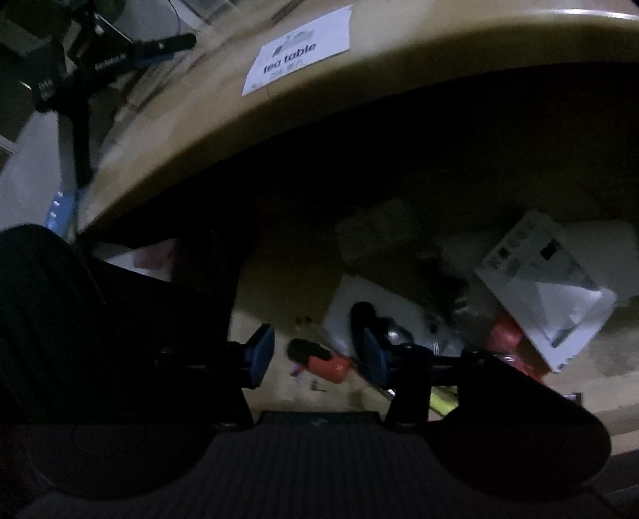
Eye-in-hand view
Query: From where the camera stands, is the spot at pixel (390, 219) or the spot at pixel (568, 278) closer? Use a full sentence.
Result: Of the spot at pixel (390, 219) and the spot at pixel (568, 278), nearest the camera position is the spot at pixel (568, 278).
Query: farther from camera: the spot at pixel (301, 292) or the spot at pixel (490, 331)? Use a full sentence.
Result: Depth comparison of the spot at pixel (301, 292) and the spot at pixel (490, 331): the farther is the spot at pixel (301, 292).
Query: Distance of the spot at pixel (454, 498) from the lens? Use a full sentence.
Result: The z-distance from the camera to the spot at pixel (454, 498) is 33 millimeters.
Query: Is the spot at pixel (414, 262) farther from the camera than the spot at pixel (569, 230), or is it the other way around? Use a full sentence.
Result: Between the spot at pixel (414, 262) and the spot at pixel (569, 230), the greater distance from the camera belongs to the spot at pixel (414, 262).
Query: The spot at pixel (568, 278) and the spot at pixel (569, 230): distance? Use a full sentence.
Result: In the real scene, the spot at pixel (568, 278) and the spot at pixel (569, 230) are separated by 47 millimeters, point to point.
